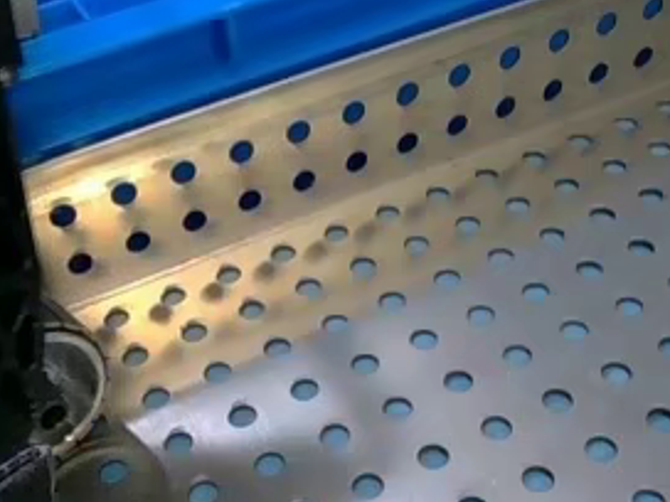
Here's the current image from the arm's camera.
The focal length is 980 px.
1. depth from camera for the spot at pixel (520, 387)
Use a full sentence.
The depth of the spot at pixel (520, 387) is 20.7 centimeters.
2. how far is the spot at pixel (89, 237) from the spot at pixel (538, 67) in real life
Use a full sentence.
Going straight from the spot at pixel (538, 67) to the spot at pixel (89, 237) covers 12.7 centimeters.
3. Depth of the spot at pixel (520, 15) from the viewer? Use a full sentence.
The camera is separated from the spot at pixel (520, 15) by 26.1 centimeters.
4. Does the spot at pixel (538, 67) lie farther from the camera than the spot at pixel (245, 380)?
Yes
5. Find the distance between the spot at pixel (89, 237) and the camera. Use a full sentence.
The depth of the spot at pixel (89, 237) is 23.4 centimeters.
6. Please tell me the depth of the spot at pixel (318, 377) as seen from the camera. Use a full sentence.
The spot at pixel (318, 377) sits 21.4 centimeters from the camera.
